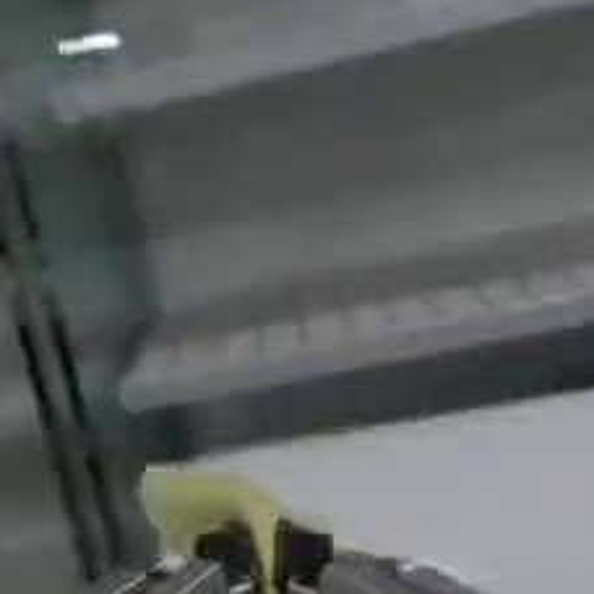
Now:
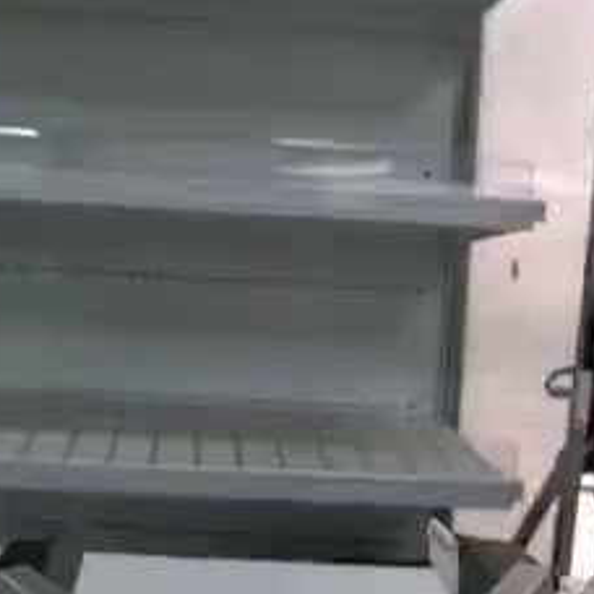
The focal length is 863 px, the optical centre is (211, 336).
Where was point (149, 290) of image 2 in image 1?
[367, 147]
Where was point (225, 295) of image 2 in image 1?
[448, 131]
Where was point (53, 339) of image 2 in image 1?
[281, 225]
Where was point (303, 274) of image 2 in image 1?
[528, 85]
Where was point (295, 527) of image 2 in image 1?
[579, 352]
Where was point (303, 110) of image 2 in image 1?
out of view
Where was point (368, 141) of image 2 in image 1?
out of view
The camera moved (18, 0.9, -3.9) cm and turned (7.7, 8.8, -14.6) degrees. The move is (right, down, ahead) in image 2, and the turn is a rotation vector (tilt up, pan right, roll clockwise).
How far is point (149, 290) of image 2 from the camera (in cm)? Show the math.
In image 1: (367, 147)
Lens distortion: small
Corrected for the turn = (367, 147) rotated by (-7.7, -8.8, 14.6) degrees = (259, 294)
Shift in x = 259 - 149 = 110 px
Pixels from centre = 259 - 211 = 48 px
Depth = (focal length · move right - pixels from centre · move ahead) / shift = (863 · 18 - 48 · (-3.9)) / 110 = (15534 - (-187.2)) / 110 = 15721.2 / 110 = 142.9 cm
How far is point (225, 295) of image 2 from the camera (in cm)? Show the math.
In image 1: (448, 131)
Lens distortion: small
Corrected for the turn = (448, 131) rotated by (-7.7, -8.8, 14.6) degrees = (335, 300)
Shift in x = 335 - 225 = 110 px
Pixels from centre = 335 - 211 = 124 px
Depth = (focal length · move right - pixels from centre · move ahead) / shift = (863 · 18 - 124 · (-3.9)) / 110 = (15534 - (-483.6)) / 110 = 16017.6 / 110 = 145.6 cm
